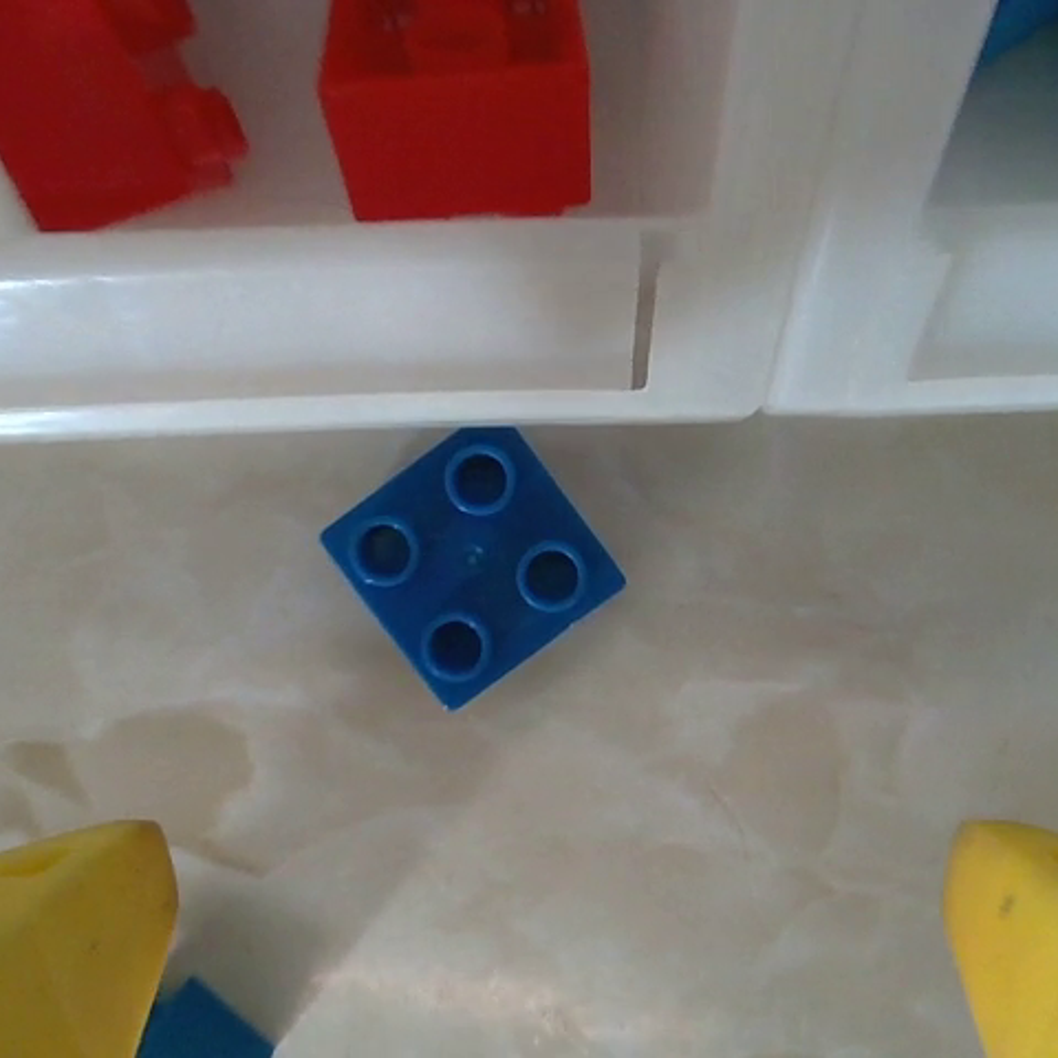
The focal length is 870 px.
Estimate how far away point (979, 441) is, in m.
0.14
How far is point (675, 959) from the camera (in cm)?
14.4
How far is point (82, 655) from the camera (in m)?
0.14
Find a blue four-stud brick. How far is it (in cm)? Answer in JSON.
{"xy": [472, 565], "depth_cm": 12.1}
